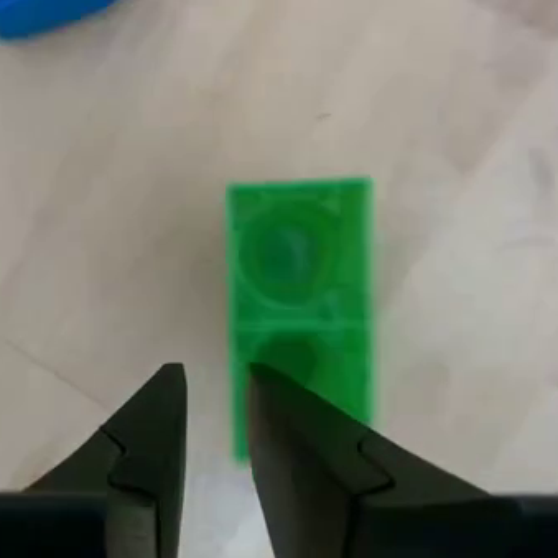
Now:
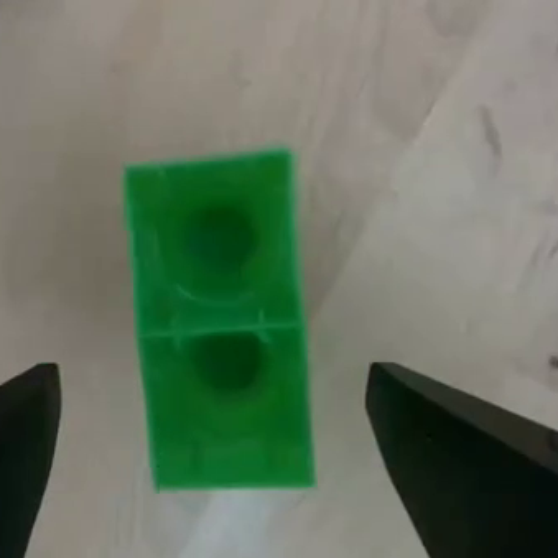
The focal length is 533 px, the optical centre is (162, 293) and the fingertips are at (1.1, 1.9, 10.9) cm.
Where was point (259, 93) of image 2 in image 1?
[337, 125]
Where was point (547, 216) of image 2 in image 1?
out of view
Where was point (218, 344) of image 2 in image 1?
[278, 343]
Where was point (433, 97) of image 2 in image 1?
[493, 138]
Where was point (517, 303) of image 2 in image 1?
out of view
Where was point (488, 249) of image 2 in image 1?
[535, 274]
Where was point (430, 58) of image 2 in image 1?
[492, 104]
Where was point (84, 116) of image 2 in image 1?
[183, 138]
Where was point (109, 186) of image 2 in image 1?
[199, 201]
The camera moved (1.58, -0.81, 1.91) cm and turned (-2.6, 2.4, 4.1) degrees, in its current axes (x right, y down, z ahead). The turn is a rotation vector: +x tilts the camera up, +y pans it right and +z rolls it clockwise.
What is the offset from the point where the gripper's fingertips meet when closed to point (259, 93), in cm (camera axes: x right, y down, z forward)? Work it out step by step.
Same point in image 1: (337, 125)
Lens distortion: small
Without the rotation = (337, 125) rotated by (2.6, -2.4, -4.1) degrees = (302, 89)
Shift in x = 302 - 259 = 43 px
Pixels from centre = 302 - 162 = 140 px
Depth = (focal length * move right - pixels from centre * move ahead) / shift = (533 * 1.58 - 140 * 1.91) / 43 = (842.14 - 267.4) / 43 = 574.74 / 43 = 13.4 cm
Right of the camera = (x - centre x) * depth / focal length = (259 - 162) * 13.4 / 533 = 2.4 cm
Down from the camera = (y - centre y) * depth / focal length = (93 - 293) * 13.4 / 533 = -5.0 cm
Offset = (right, down, depth) - fingertips = (2.4, -5.0, 13.4) - (1.1, 1.9, 10.9) = (1.3, -6.9, 2.5) cm
Would closing now pinch that exact spot? no
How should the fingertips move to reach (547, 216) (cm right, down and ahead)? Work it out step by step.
Same point in image 1: out of view, so can't triangulate
Depth by eye: about 12.2 cm
Right of the camera = (x - centre x) * depth / focal length = (547 - 162) * 12.2 / 533 = 8.8 cm
Down from the camera = (y - centre y) * depth / focal length = (216 - 293) * 12.2 / 533 = -1.8 cm
Offset = (right, down, depth) - fingertips = (8.8, -1.8, 12.2) - (1.1, 1.9, 10.9) = (7.7, -3.7, 1.3) cm
Would closing now pinch that exact spot? no
